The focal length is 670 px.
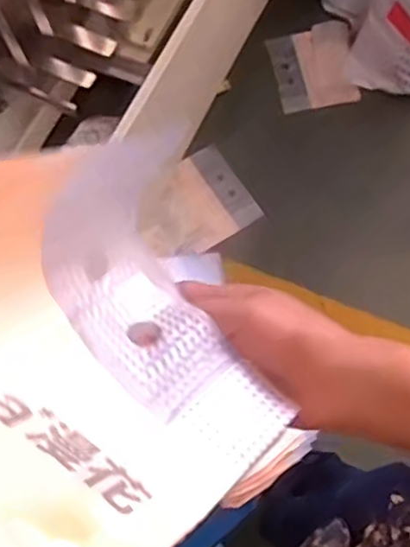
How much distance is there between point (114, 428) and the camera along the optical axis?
1.028ft

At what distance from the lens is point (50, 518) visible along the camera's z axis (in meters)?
0.241

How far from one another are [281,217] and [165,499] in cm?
146.2

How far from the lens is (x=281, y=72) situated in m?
1.644

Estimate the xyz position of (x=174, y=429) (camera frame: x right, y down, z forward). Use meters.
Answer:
(-0.014, 0.077, 0.331)

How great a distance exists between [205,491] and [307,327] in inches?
4.52

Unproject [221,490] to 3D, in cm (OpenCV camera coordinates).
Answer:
(0.8, 10.1, 30.8)

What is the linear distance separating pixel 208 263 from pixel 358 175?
1015mm

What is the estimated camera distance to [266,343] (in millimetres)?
372

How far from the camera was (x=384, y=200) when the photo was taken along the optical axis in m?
1.633

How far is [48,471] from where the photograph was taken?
0.266 m

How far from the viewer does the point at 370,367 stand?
0.361 m

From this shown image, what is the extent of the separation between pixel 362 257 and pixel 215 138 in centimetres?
47.6

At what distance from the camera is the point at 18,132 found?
1.436 metres

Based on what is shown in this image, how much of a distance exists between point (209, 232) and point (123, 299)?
1.189 meters

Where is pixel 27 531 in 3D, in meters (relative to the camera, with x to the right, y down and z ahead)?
(-0.060, 0.088, 0.230)

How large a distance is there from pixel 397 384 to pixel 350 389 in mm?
26

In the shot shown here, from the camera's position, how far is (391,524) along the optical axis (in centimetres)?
46.8
